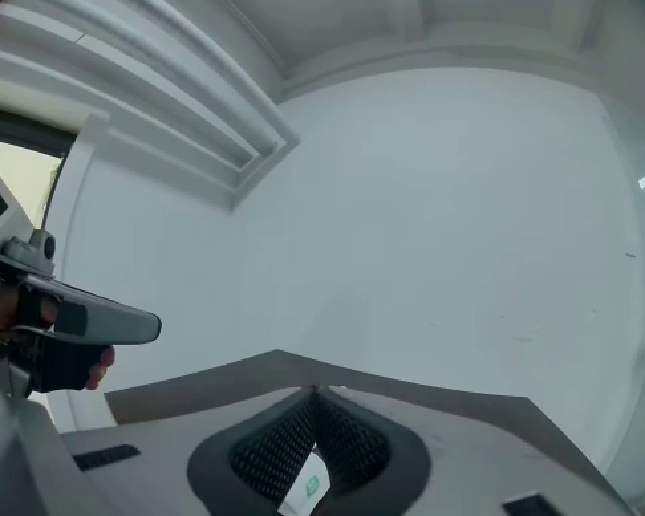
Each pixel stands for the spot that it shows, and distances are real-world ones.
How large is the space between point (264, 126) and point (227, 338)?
154.9 centimetres

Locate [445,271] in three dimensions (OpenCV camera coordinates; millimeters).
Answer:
(544, 47, 819)

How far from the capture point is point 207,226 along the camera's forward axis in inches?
51.80

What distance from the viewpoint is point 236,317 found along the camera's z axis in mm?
1246

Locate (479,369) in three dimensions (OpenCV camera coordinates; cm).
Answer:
(68.7, 45.3, 65.9)

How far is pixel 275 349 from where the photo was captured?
103.6 cm

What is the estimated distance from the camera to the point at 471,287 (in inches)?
29.85

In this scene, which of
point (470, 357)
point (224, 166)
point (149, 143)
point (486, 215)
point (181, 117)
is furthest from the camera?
point (224, 166)

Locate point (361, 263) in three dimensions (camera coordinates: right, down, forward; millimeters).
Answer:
(192, 24, 979)

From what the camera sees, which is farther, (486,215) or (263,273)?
(263,273)

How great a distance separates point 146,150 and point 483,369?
209.3cm

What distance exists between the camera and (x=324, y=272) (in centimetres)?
104.9

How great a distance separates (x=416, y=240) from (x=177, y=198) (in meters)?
1.41

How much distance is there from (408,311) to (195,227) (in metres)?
1.38

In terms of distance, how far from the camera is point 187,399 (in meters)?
0.43

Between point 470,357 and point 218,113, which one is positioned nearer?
point 470,357

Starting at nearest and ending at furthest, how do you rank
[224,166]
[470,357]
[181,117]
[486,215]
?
[470,357] < [486,215] < [181,117] < [224,166]

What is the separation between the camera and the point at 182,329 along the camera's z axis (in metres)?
1.09

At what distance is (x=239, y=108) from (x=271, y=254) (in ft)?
3.23

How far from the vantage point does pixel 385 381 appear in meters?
0.75

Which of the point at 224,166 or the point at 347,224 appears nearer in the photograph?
the point at 347,224

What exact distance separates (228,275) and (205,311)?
0.31m

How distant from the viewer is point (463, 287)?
772 millimetres
